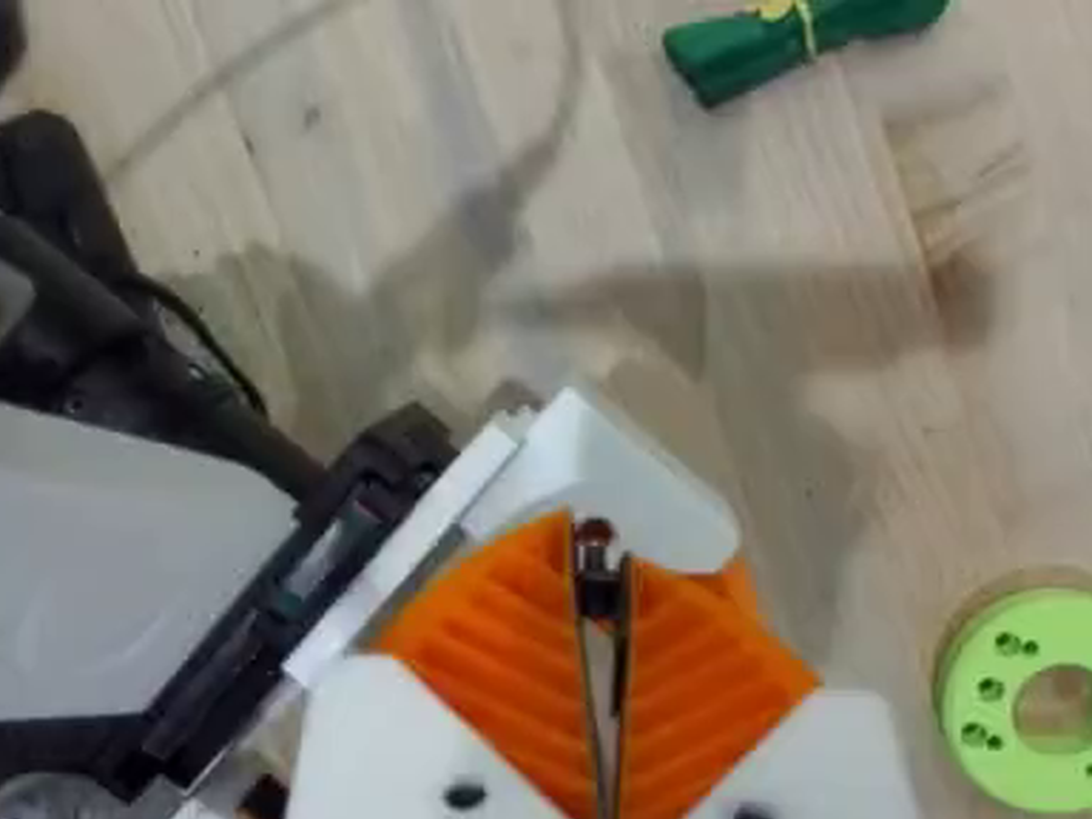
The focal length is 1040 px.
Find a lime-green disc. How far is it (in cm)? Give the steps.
Pixel: (1056, 664)
Edges: (1056, 587), (1056, 811)
Span in pixels = 811 - 587 = 224 px
True span ≈ 9.0 cm
Depth = focal length × true span / span in pixels = 1040 × 9.0 / 224 = 41.8 cm
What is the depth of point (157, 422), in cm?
21.7
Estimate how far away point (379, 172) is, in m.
0.395
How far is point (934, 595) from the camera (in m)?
0.414
